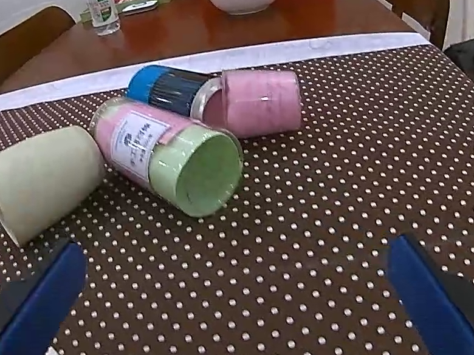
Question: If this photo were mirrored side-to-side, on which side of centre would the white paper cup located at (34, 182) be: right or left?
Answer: right

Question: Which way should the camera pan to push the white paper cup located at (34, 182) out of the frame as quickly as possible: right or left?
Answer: right

